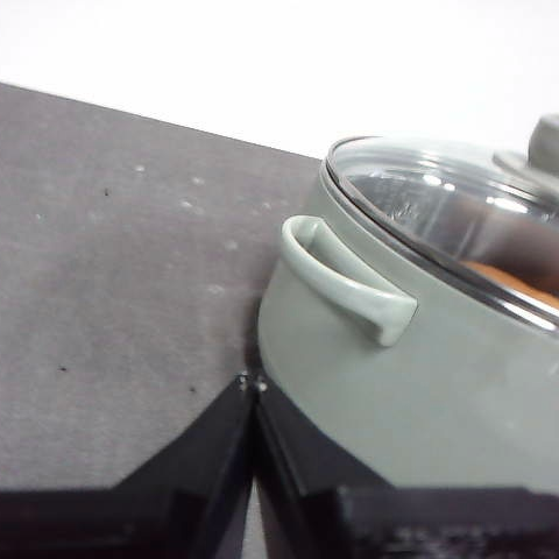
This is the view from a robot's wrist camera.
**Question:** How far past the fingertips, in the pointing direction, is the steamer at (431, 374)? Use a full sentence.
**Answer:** The approach depth from the fingertips to the steamer at (431, 374) is about 7.5 centimeters.

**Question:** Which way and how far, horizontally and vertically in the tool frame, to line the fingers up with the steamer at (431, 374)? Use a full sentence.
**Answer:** To center the steamer at (431, 374) on the tool axis, the gripper moves 7.4 centimeters to the right and 4.1 centimeters down.

